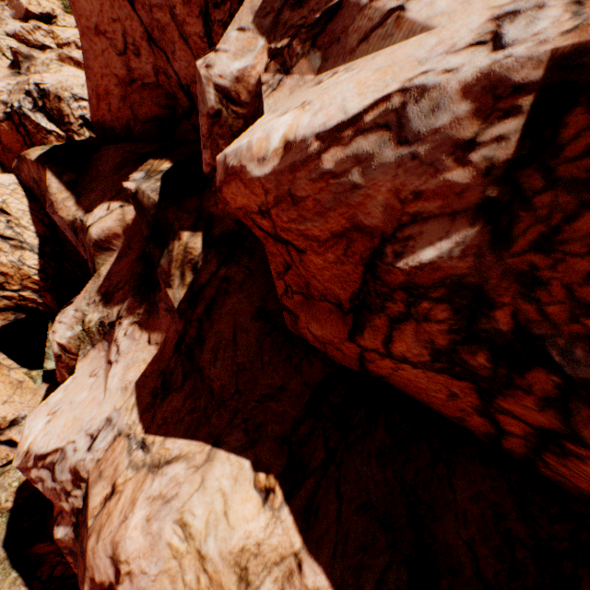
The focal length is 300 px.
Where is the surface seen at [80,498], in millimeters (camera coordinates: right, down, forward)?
(-7566, 7176, 10414)

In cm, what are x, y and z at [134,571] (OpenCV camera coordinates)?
(-413, 708, 757)

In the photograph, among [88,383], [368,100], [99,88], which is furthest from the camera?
[99,88]

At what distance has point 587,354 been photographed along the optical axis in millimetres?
4070

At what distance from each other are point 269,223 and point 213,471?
273 inches

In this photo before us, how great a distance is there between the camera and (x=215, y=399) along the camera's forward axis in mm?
9766

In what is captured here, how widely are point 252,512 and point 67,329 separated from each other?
1507 cm

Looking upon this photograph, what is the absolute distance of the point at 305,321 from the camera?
9.15 m

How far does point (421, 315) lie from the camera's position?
5.55m

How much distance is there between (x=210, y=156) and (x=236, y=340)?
6.86 meters

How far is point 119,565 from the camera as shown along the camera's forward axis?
7766 millimetres

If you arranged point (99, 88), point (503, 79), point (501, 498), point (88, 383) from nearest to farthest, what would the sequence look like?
point (503, 79) → point (501, 498) → point (88, 383) → point (99, 88)

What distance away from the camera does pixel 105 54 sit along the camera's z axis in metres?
19.2

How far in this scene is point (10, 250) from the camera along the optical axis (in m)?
21.5

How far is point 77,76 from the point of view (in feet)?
79.9

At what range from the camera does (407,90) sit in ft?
16.9

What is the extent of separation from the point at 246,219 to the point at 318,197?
9.56ft

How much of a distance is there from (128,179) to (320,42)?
10179 millimetres

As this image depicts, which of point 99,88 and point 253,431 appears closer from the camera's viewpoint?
point 253,431

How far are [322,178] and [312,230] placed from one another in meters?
1.30

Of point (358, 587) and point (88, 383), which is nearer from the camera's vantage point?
point (358, 587)

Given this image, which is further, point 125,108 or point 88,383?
point 125,108

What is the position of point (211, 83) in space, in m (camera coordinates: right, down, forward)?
(-2.82, -7.15, 9.97)
